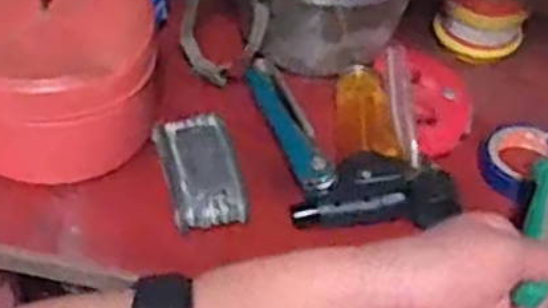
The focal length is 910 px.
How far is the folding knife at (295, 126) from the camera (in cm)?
56.0
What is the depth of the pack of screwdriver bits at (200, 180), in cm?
53.9
